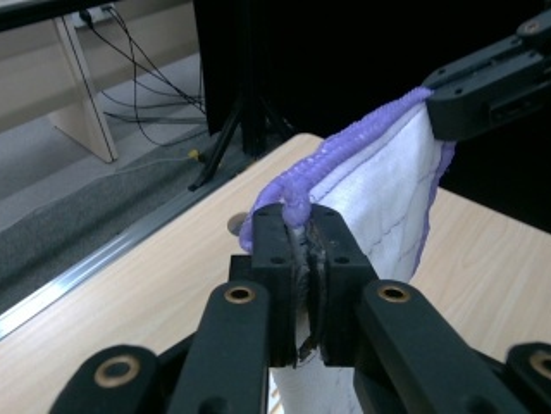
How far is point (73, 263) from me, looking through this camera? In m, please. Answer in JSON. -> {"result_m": 1.263}
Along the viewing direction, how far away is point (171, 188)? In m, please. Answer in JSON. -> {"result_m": 1.551}
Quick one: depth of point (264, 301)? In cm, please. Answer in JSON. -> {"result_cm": 6.8}
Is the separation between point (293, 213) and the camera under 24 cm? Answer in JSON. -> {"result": true}
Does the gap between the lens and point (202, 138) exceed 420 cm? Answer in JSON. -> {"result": false}
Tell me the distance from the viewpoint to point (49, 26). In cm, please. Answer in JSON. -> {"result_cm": 126.4}
